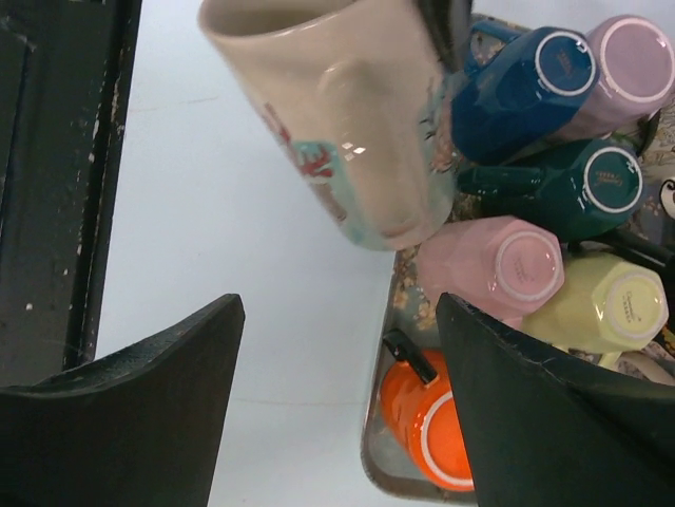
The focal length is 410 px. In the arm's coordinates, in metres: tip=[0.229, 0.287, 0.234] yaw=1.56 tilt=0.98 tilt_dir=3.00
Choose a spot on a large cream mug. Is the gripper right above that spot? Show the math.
Large cream mug: pixel (345, 79)
Where the gripper would land: (292, 295)
Gap right in the image ≈ 0.000 m
Gap up in the image ≈ 0.077 m
Image right, in the arm's axes = (cos(yaw), sin(yaw)) = (cos(1.56), sin(1.56)) = (0.011, 1.000)
Image up, in the arm's axes = (-sin(yaw), cos(yaw)) = (-1.000, 0.011)
Move = gap right · image right + gap up · image up = 0.000 · (0.011, 1.000) + 0.077 · (-1.000, 0.011) = (-0.077, 0.001) m
Goal = tip + move = (0.229, 0.287) + (-0.077, 0.001) = (0.152, 0.288) m
Length of the move = √((-0.077)² + 0.001²) = 0.077 m
Lined up (within 0.02 m)? 0.077 ≥ 0.02, so no
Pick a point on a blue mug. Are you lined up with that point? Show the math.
Blue mug: pixel (517, 97)
Where the gripper would land: (292, 295)
Gap right in the image ≈ 0.154 m
Gap up in the image ≈ 0.144 m
Image right, in the arm's axes = (cos(yaw), sin(yaw)) = (cos(1.56), sin(1.56)) = (0.011, 1.000)
Image up, in the arm's axes = (-sin(yaw), cos(yaw)) = (-1.000, 0.011)
Move = gap right · image right + gap up · image up = 0.154 · (0.011, 1.000) + 0.144 · (-1.000, 0.011) = (-0.142, 0.156) m
Goal = tip + move = (0.229, 0.287) + (-0.142, 0.156) = (0.087, 0.443) m
Length of the move = √((-0.142)² + 0.156²) = 0.211 m
Lined up (within 0.02 m)? 0.211 ≥ 0.02, so no
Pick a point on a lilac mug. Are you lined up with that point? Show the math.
Lilac mug: pixel (634, 53)
Where the gripper would land: (292, 295)
Gap right in the image ≈ 0.266 m
Gap up in the image ≈ 0.194 m
Image right, in the arm's axes = (cos(yaw), sin(yaw)) = (cos(1.56), sin(1.56)) = (0.011, 1.000)
Image up, in the arm's axes = (-sin(yaw), cos(yaw)) = (-1.000, 0.011)
Move = gap right · image right + gap up · image up = 0.266 · (0.011, 1.000) + 0.194 · (-1.000, 0.011) = (-0.191, 0.268) m
Goal = tip + move = (0.229, 0.287) + (-0.191, 0.268) = (0.038, 0.555) m
Length of the move = √((-0.191)² + 0.268²) = 0.329 m
Lined up (within 0.02 m)? 0.329 ≥ 0.02, so no
